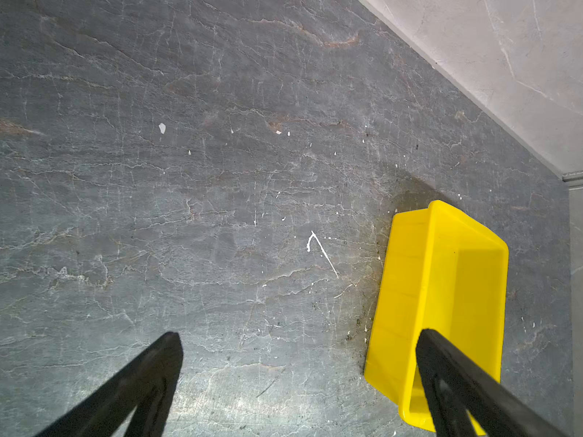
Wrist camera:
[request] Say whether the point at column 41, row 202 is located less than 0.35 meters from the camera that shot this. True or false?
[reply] True.
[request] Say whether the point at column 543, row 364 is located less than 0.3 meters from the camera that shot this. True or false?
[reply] False.
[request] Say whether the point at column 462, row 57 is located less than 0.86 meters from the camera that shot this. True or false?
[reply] True.
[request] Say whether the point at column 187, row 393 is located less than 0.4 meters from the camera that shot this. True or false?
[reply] True.
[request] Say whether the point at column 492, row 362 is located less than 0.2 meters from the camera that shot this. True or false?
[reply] False.
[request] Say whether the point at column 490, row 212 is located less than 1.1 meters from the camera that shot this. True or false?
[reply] True.
